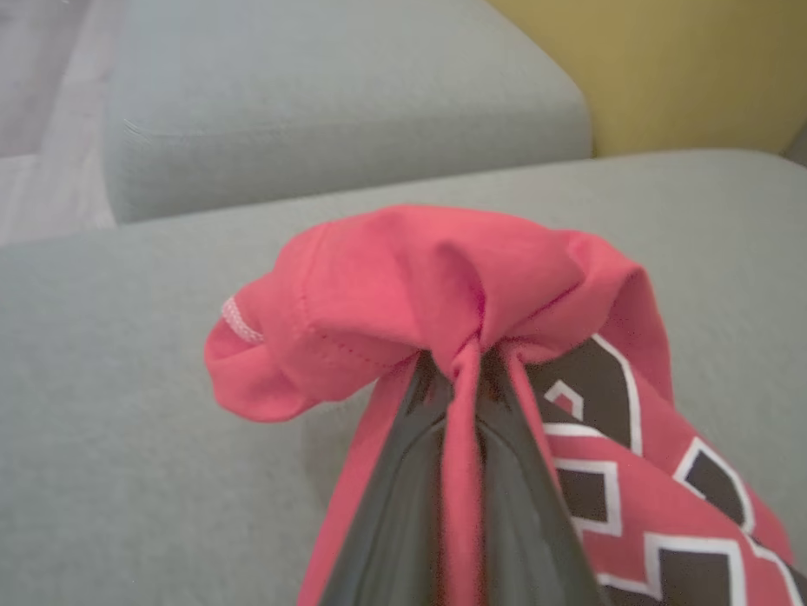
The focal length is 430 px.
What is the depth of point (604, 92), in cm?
55.8
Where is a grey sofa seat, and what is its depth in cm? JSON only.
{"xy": [301, 87], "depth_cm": 40.1}
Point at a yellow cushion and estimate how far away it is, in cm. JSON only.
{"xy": [691, 33], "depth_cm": 43.9}
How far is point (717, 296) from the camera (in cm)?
24.7
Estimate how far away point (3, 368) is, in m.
0.169
